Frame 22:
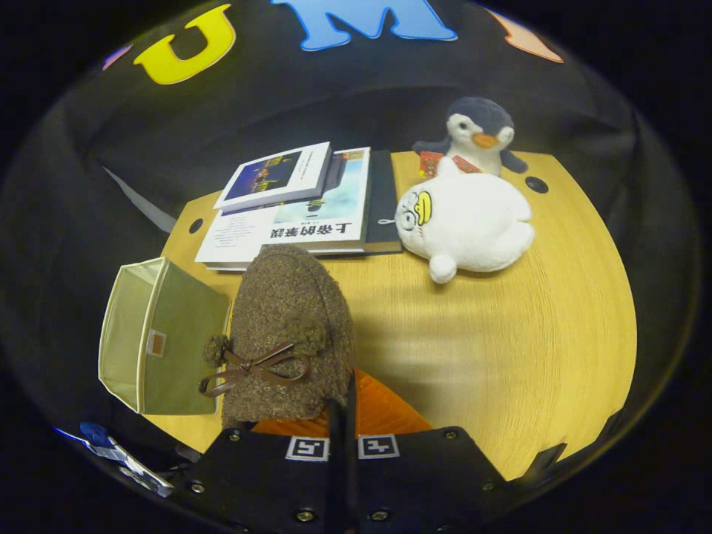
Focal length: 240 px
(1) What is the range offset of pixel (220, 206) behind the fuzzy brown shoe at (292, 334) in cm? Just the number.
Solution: 31.1
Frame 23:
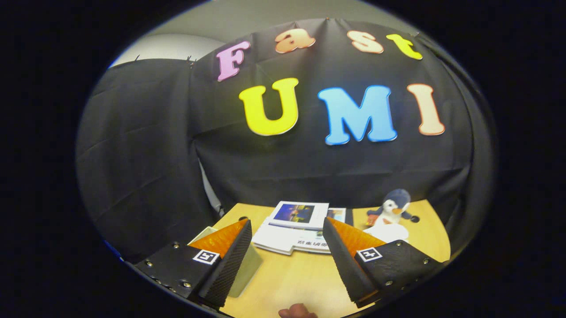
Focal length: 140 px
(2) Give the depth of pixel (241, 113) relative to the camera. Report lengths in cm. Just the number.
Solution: 76.7
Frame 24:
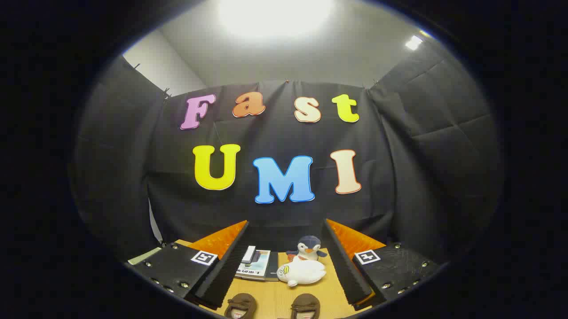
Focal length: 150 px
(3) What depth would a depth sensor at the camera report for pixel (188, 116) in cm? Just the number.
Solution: 90.7
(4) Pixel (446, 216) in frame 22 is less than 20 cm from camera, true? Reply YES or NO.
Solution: NO
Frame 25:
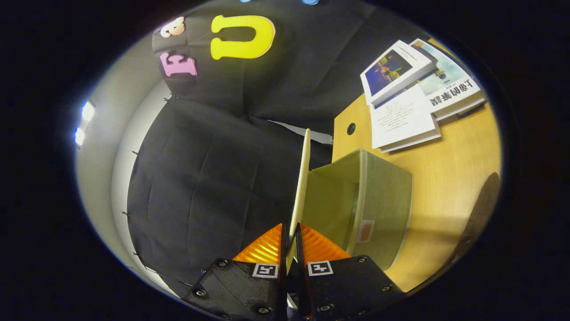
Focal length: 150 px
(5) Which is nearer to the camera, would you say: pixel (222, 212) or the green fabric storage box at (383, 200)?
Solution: green fabric storage box at (383, 200)
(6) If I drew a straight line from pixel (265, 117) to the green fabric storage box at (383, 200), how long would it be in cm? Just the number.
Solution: 100.0
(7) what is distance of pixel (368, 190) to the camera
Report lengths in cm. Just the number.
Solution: 17.3
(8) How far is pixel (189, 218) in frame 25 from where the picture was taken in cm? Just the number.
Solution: 75.5
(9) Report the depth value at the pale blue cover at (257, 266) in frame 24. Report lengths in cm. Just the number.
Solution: 47.9
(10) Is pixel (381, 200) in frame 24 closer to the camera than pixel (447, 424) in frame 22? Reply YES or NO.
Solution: NO
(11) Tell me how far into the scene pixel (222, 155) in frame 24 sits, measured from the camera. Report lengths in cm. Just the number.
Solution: 85.8
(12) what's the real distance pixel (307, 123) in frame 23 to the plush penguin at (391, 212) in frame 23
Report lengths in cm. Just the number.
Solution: 56.7
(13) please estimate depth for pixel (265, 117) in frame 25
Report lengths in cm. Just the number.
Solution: 100.7
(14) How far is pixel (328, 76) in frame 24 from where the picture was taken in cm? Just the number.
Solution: 193.5
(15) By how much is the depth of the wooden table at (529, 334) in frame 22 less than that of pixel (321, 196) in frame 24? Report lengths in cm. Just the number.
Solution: 56.0
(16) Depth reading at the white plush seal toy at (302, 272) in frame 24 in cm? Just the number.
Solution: 39.5
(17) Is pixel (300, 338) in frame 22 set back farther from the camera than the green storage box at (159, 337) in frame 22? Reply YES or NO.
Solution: NO
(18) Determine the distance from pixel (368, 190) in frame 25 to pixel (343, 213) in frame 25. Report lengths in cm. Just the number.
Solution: 24.5
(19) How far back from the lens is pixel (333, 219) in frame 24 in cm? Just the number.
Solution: 79.6
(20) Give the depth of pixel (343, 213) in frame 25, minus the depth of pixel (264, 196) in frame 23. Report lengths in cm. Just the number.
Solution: -51.1
